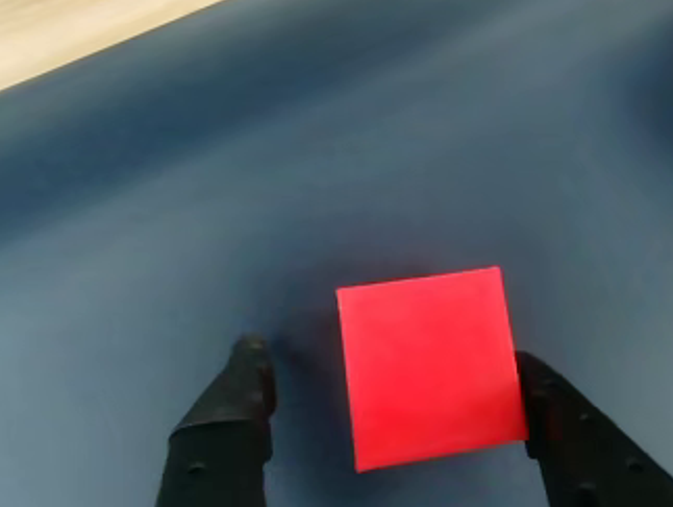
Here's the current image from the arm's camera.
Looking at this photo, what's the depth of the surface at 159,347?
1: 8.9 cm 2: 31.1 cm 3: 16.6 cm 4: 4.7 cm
3
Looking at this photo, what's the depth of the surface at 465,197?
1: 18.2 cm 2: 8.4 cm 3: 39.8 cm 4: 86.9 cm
1
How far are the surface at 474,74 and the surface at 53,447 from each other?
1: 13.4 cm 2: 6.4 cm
1
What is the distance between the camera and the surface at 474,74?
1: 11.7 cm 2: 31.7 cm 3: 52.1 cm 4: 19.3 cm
4
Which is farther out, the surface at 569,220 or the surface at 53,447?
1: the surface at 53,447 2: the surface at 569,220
2
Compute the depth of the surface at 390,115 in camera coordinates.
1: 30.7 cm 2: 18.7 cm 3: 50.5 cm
2
